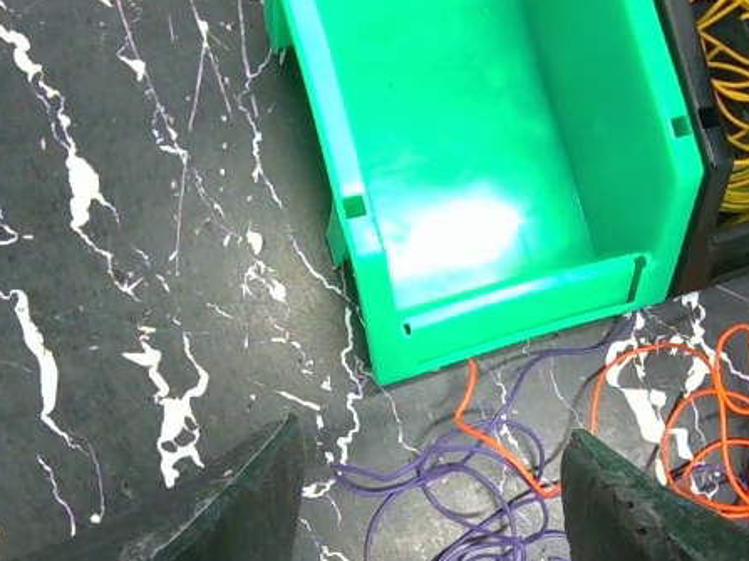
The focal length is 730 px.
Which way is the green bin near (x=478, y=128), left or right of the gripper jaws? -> The green bin? right.
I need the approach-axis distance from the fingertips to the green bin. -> Close to 0.186 m.
